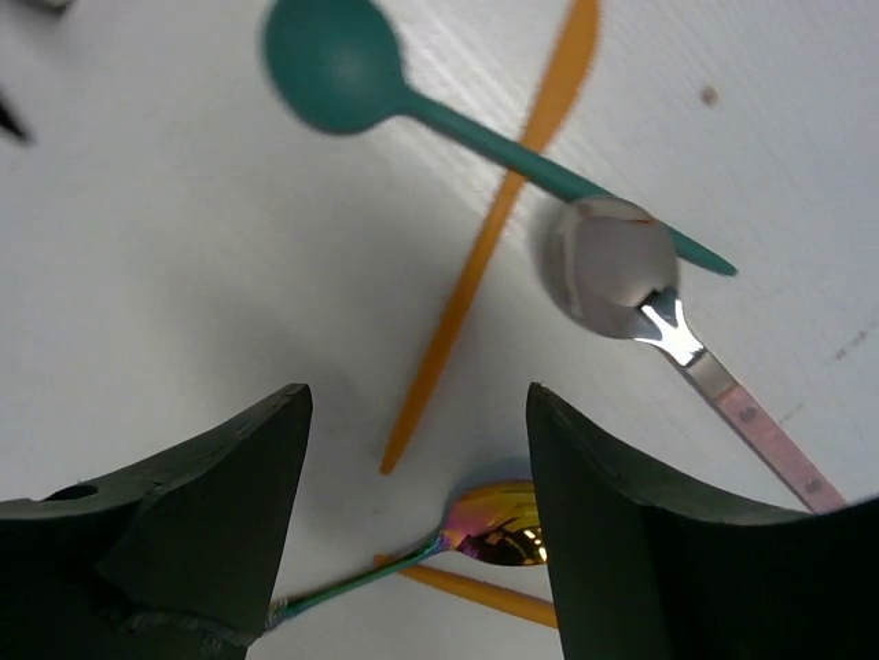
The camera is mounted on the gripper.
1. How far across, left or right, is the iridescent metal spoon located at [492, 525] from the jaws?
Right 26 millimeters.
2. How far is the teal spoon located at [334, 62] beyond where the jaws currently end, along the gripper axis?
88 millimeters.
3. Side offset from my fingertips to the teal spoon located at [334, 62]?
Left 27 millimeters.
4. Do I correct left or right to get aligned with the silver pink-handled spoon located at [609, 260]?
Right.
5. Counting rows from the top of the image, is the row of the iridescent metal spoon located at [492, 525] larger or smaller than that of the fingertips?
Larger.
